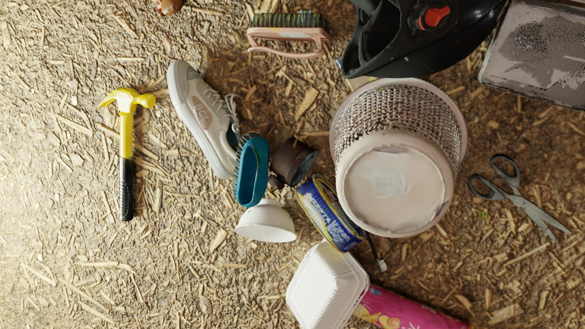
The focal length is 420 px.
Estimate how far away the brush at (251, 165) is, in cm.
74.4
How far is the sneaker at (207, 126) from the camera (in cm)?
78.2
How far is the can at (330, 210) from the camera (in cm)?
75.5
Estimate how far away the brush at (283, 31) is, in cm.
71.1
